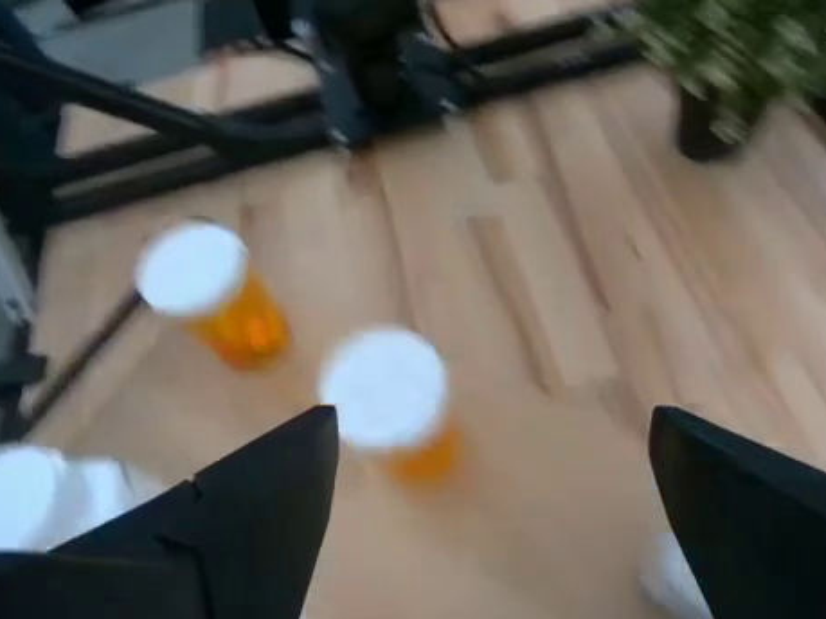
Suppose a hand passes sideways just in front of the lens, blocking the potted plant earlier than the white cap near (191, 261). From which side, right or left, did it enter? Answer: right
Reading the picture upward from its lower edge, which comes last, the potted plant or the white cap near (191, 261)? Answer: the potted plant
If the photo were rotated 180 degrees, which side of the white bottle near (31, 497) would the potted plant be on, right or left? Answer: left
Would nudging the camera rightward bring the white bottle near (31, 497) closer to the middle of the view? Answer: no
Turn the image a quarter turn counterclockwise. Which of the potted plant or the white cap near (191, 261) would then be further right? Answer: the white cap
